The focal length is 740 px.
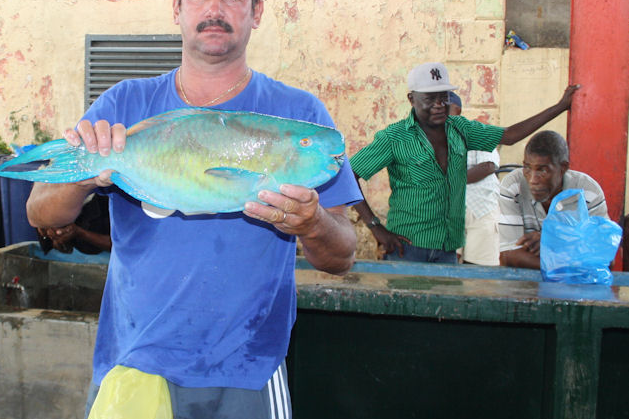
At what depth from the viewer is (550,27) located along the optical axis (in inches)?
314

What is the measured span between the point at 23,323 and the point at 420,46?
4743mm

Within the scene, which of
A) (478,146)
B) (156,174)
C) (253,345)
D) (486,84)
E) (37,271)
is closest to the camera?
(156,174)

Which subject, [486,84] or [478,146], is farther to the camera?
[486,84]

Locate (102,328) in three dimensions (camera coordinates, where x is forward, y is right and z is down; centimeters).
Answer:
(222, -65, 36)

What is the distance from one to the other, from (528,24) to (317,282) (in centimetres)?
573

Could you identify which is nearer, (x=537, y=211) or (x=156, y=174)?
(x=156, y=174)

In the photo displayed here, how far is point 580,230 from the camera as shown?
138 inches

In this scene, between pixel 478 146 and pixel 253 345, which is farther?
pixel 478 146

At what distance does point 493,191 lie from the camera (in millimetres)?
6355

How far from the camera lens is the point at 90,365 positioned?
3.54 metres

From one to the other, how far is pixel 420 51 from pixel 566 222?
3882 mm

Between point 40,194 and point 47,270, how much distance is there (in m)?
2.77

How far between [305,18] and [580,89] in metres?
3.34

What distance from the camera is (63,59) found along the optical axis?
774 centimetres

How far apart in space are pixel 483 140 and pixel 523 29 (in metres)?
3.16

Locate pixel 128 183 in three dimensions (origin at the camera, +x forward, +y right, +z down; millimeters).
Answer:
(1720, -436, -61)

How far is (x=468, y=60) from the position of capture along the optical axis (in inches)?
276

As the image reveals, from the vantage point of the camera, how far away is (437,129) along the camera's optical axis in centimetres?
525

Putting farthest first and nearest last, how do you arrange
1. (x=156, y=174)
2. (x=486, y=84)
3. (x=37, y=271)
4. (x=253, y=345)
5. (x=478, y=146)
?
(x=486, y=84)
(x=478, y=146)
(x=37, y=271)
(x=253, y=345)
(x=156, y=174)

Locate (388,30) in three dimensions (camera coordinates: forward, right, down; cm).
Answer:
(714, 69, -168)

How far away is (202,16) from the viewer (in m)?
2.00

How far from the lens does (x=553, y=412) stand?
120 inches
